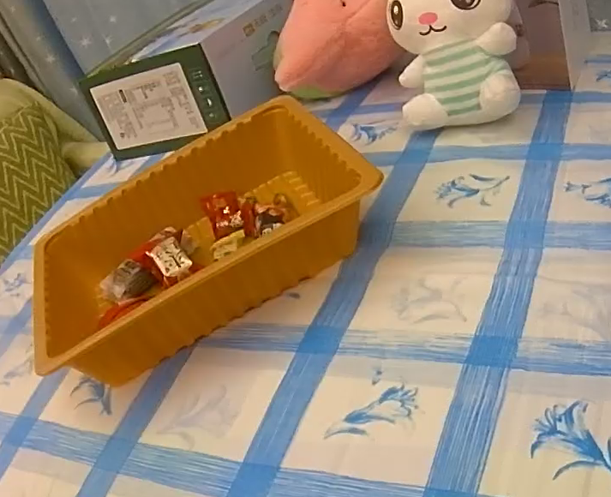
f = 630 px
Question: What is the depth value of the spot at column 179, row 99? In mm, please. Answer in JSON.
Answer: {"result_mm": 729}

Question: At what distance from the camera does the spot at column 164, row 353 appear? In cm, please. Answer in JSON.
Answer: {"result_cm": 46.5}

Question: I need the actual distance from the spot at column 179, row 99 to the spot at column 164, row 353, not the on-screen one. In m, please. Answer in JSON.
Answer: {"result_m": 0.367}

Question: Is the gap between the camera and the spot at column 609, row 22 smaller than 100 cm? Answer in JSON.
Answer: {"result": true}

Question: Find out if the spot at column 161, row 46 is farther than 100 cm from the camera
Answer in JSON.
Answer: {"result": false}

